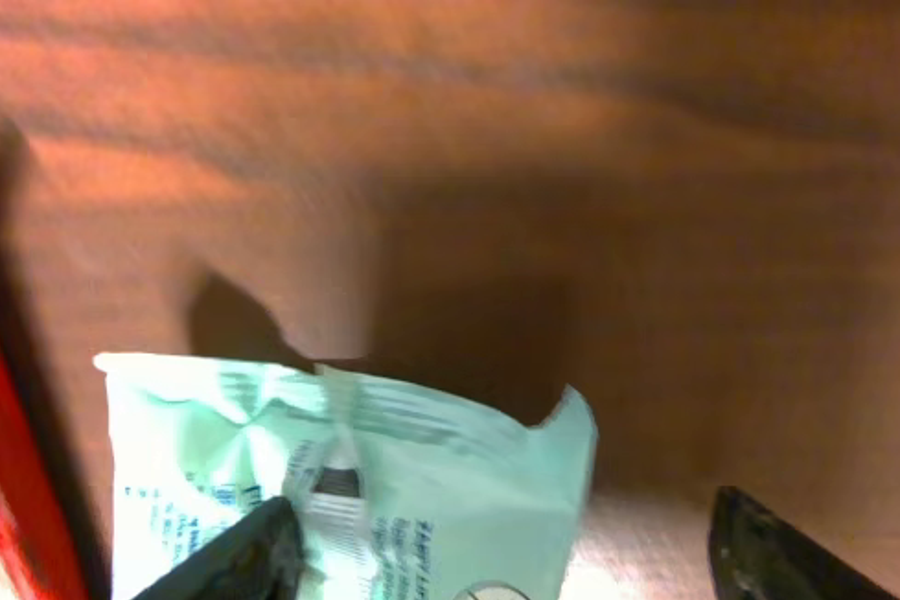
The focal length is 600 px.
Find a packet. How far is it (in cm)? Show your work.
Position in the image: (437, 490)
Edge pixels: (114, 498), (575, 536)
Size in pixels = √((575 - 114)² + (536 - 498)²) = 463 px
Real size ≈ 7.9 cm
Depth = focal length · real size / size in pixels = 600 · 7.9 / 463 = 10.2 cm
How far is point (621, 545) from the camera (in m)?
0.108
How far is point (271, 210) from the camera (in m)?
0.107
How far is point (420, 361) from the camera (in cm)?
10.7
